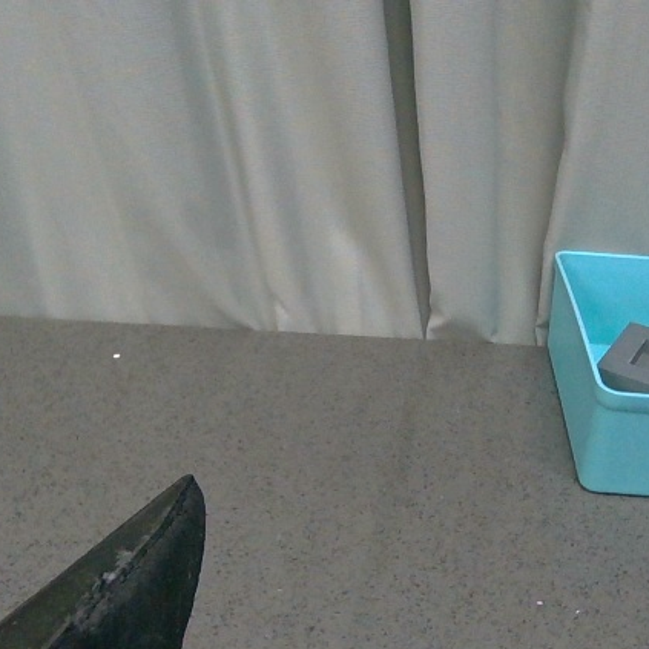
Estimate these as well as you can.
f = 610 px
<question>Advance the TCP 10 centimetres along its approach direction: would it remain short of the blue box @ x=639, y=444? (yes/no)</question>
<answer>Yes</answer>
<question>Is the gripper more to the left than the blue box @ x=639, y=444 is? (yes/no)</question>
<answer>Yes</answer>
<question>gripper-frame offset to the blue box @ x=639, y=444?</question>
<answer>Right by 16.4 centimetres / down by 19.2 centimetres / forward by 27.4 centimetres</answer>
